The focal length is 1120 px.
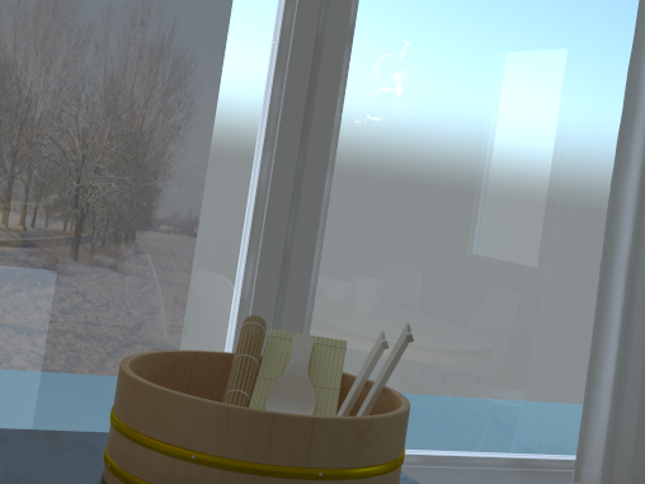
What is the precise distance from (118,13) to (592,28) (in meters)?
1.43

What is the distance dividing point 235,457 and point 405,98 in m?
1.91

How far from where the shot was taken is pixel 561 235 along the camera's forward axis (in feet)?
10.9

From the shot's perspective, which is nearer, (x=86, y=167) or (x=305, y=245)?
(x=86, y=167)

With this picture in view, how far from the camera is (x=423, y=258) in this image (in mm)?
3135

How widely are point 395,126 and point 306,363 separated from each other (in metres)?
1.55

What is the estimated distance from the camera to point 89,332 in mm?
2765

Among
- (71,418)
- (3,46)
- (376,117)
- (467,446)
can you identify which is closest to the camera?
(3,46)

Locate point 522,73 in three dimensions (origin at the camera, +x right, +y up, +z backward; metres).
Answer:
(0.58, 0.49, -3.21)

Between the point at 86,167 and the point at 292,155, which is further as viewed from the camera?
the point at 292,155

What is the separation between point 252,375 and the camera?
1.57 m

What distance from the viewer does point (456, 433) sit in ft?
10.6

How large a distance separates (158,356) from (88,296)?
48.9 inches

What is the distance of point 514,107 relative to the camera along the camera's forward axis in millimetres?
3209

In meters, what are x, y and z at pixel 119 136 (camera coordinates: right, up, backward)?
(-0.49, 0.26, -2.74)

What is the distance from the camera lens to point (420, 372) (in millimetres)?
3173

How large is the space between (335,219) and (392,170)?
0.70 feet

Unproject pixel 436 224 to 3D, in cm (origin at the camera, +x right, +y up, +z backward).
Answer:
(32, 5, -314)

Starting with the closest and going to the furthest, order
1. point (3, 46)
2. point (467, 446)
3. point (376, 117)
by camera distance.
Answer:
point (3, 46) < point (376, 117) < point (467, 446)

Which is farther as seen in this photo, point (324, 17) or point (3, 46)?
point (324, 17)

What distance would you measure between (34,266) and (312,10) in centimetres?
95

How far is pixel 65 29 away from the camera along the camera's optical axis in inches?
104

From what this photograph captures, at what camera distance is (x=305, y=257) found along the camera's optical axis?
2.95 m
